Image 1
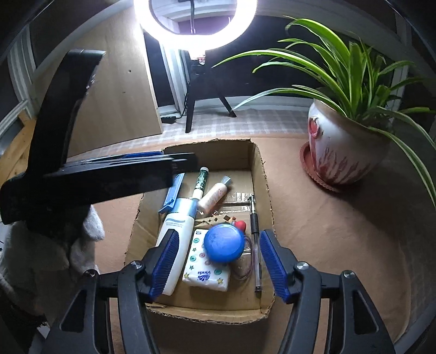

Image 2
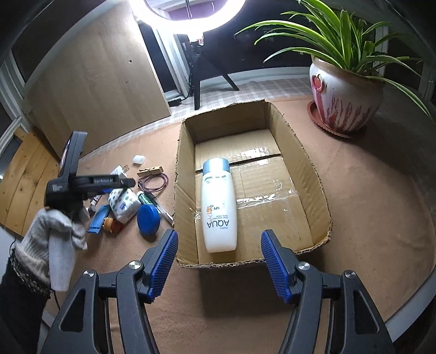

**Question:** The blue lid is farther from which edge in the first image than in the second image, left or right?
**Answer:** Left.

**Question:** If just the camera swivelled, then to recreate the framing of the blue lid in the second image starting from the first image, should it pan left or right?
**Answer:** Right.

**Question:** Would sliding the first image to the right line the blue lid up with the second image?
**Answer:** No.

